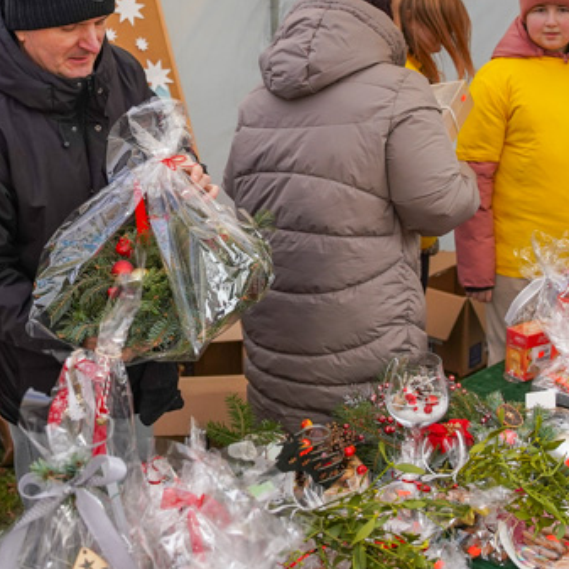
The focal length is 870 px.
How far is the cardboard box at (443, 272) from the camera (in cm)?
483.2
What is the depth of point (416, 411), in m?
2.03
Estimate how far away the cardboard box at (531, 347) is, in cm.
261.9
